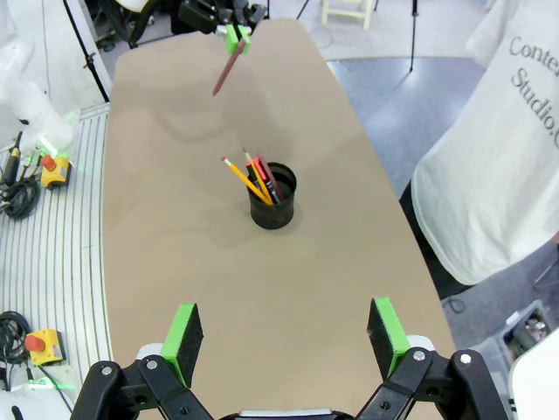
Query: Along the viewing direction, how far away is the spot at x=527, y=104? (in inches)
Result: 14.5 inches.
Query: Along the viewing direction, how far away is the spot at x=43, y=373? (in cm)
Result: 53.8 centimetres.
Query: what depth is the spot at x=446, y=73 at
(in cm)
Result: 226.0 centimetres.
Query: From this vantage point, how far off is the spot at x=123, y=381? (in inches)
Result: 3.4 inches.
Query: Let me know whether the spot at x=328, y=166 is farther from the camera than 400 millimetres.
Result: Yes.
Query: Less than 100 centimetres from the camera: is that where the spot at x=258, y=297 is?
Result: Yes.
